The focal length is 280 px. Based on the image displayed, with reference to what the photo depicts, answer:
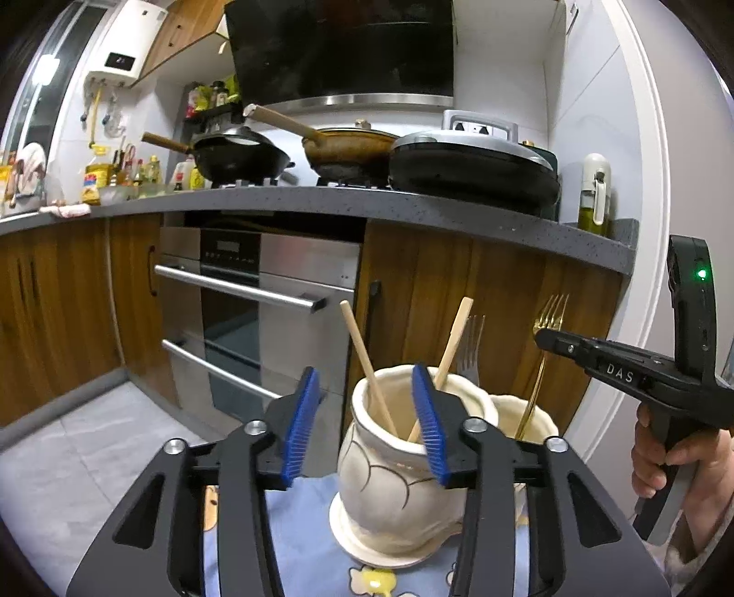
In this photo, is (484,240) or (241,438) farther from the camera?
(484,240)

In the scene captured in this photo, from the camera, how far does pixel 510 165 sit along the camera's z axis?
0.30 metres

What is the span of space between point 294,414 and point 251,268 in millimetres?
484

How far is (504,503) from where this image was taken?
0.05 metres

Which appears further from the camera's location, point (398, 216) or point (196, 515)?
point (398, 216)

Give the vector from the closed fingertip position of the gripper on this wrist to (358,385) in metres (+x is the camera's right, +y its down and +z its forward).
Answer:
(-0.005, 0.012, 0.028)

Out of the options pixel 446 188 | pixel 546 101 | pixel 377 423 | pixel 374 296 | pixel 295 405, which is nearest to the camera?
pixel 295 405

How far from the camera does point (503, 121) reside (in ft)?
1.20

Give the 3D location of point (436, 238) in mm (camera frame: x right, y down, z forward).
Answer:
(102, -96, 403)

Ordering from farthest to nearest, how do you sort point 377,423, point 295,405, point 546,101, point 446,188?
point 546,101
point 446,188
point 377,423
point 295,405

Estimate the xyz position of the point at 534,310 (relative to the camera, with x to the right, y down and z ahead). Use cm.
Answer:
(25.4, 1.0, 37.8)

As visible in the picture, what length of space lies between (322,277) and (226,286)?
19.3 centimetres

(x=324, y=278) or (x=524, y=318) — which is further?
(x=324, y=278)

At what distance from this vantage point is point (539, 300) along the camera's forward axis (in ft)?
1.22

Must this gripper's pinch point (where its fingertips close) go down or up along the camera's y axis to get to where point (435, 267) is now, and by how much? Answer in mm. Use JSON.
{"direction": "up", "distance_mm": 88}

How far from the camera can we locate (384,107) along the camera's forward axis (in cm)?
86.8

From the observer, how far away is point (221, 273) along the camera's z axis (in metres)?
0.55

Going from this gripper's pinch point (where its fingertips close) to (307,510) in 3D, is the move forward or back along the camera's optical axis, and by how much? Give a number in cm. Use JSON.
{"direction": "forward", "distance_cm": 6.7}

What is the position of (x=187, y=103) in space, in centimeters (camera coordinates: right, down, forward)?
(-98.3, -108.9, 101.2)

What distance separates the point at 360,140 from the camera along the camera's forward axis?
1.881 feet

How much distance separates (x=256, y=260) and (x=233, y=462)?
1.631ft

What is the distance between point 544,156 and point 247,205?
743 mm

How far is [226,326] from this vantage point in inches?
22.77

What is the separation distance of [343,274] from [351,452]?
34.5 centimetres

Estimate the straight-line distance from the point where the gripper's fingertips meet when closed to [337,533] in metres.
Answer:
0.15

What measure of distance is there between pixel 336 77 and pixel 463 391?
1092mm

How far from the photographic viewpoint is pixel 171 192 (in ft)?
3.32
